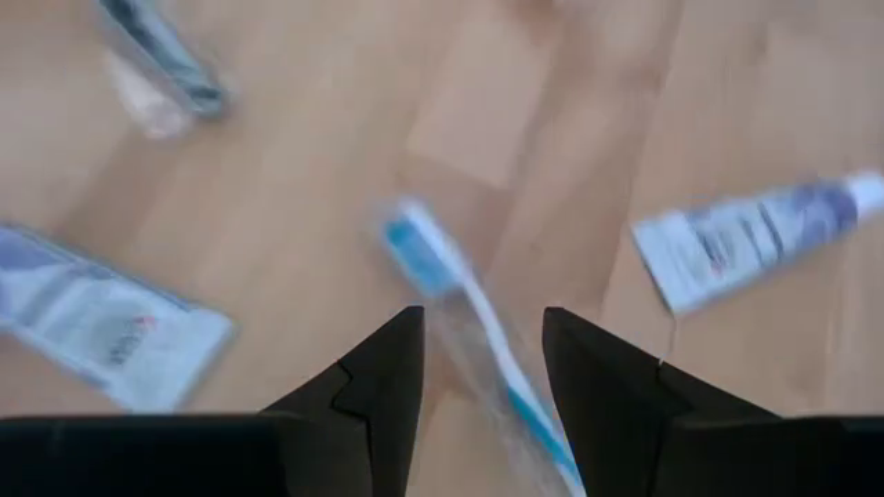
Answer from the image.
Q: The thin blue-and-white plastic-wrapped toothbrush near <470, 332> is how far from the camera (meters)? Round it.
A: It's roughly 0.16 metres from the lens.
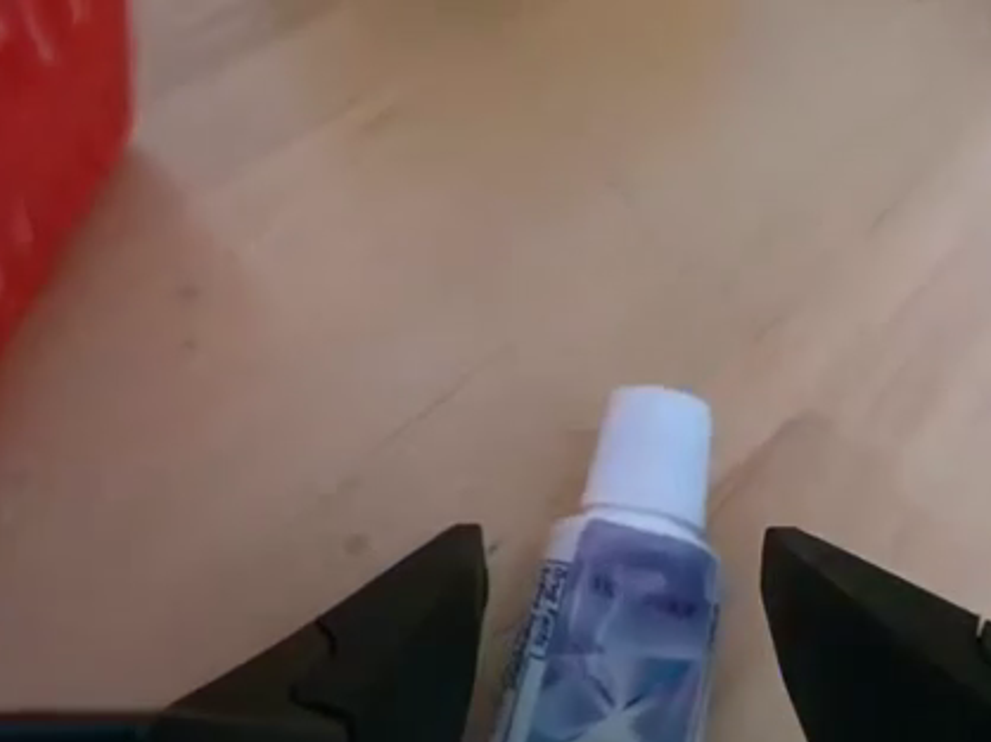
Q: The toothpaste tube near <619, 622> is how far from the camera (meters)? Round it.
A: It's roughly 0.09 metres from the lens.
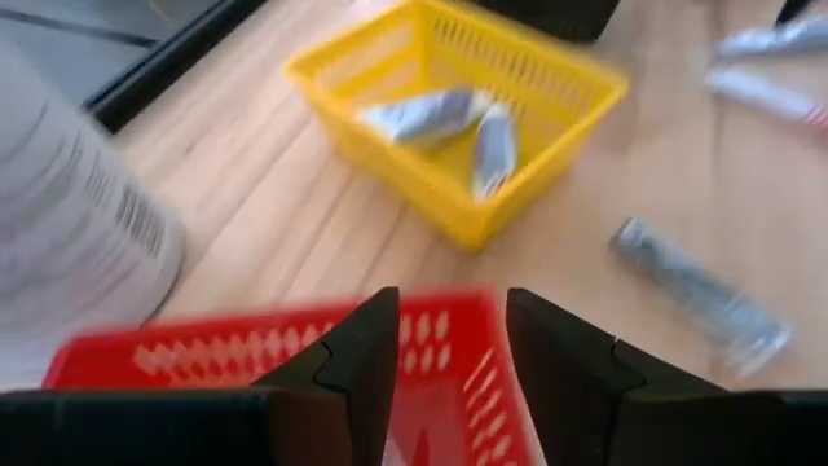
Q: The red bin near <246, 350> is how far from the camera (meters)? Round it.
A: It's roughly 0.15 metres from the lens.
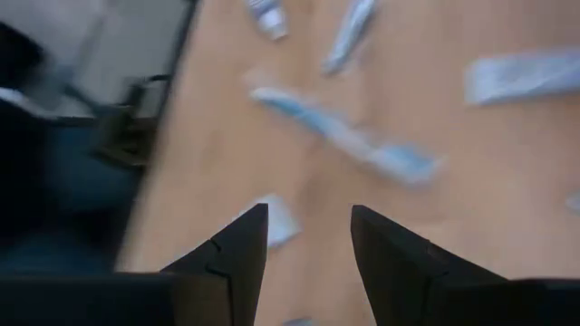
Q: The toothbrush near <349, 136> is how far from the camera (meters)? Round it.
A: It's roughly 0.22 metres from the lens.
